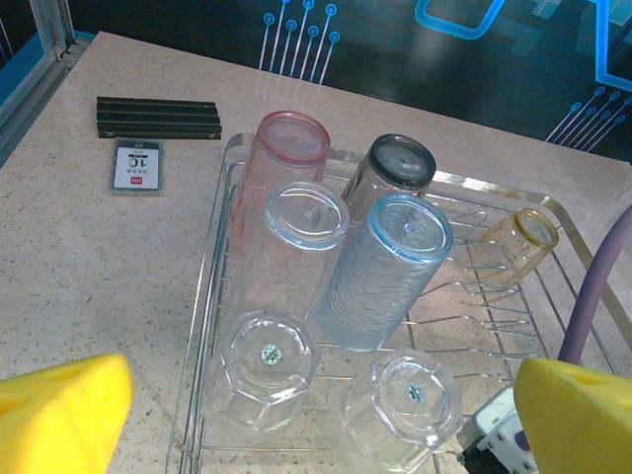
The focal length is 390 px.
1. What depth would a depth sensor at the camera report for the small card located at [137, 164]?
17.7 in.
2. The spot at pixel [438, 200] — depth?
22.9 in.
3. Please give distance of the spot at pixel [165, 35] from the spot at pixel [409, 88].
17.0 in.
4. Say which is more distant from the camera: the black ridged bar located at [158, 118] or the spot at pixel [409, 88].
The spot at pixel [409, 88].
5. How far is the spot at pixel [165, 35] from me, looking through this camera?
24.6 in.
